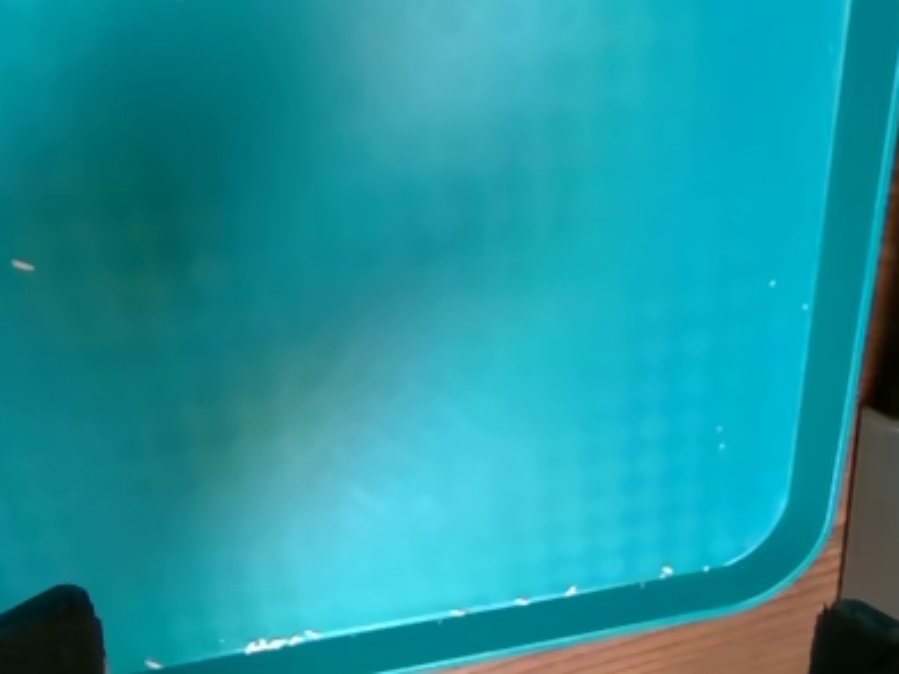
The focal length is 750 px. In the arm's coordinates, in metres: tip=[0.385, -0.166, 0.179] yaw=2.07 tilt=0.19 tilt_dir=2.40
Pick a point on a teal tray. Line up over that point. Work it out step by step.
Teal tray: at (365, 271)
Where the gripper would land: (364, 264)
Error right in the picture ≈ 0.001 m
Error up in the picture ≈ -0.003 m
Picture right, in the arm's axes = (cos(yaw), sin(yaw)) = (cos(2.07), sin(2.07)) = (-0.479, 0.878)
Picture up, in the arm's axes = (-sin(yaw), cos(yaw)) = (-0.878, -0.479)
Move = error right * picture right + error up * picture up = 0.001 * (-0.479, 0.878) + (-0.003) * (-0.878, -0.479) = (0.002, 0.002) m
Target = tip + move = (0.385, -0.166) + (0.002, 0.002) = (0.387, -0.164) m
Length of the move = sqrt(0.002^2 + 0.002^2) = 0.003 m
Lined up already (within 0.02 m)? 0.003 < 0.02, so yes
